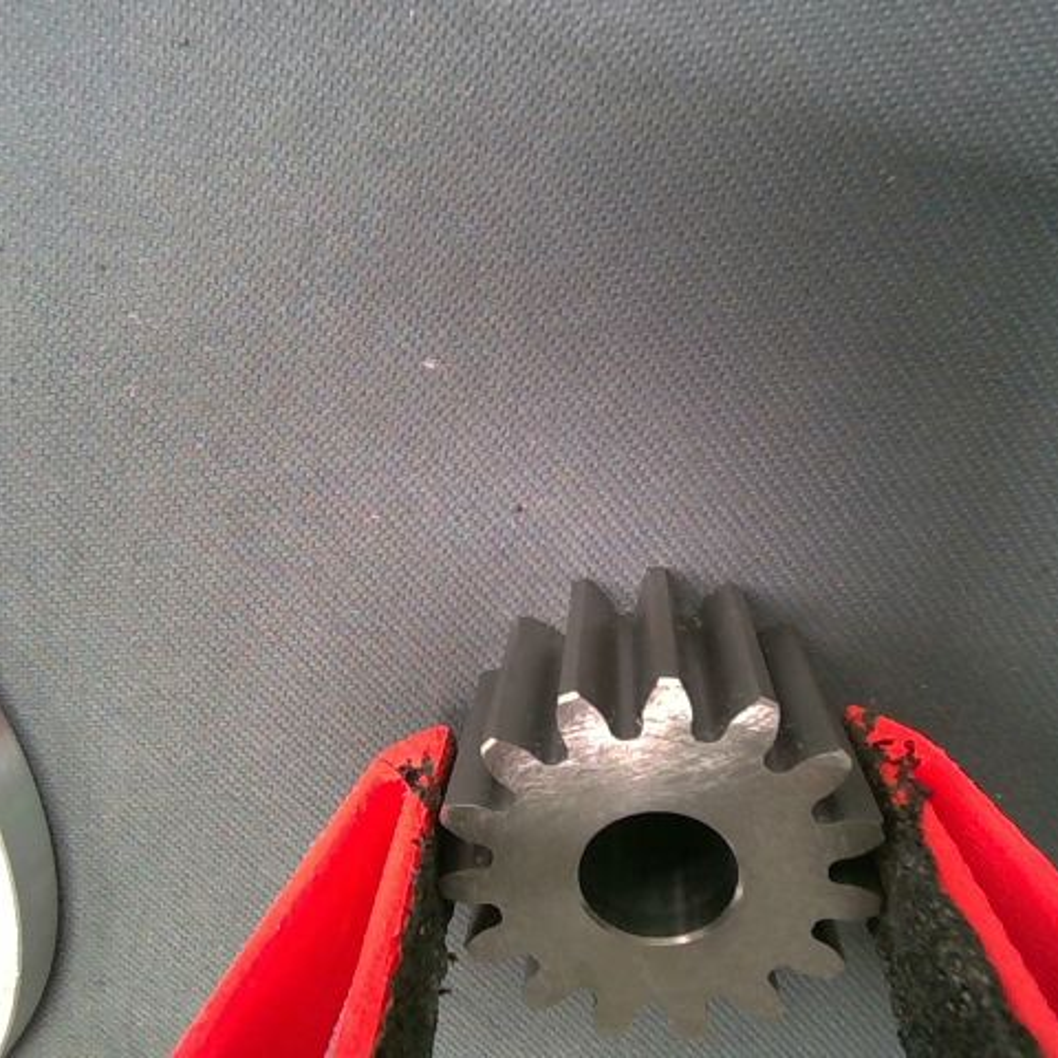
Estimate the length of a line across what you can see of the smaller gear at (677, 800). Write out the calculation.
Real size ≈ 3.8 cm
Edge pixels: (448, 794), (876, 807)
Size in pixels = √((876 - 448)² + (807 - 794)²) = 428 px
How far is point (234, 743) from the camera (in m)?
0.100
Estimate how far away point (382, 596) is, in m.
0.094
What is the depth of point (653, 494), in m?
0.089
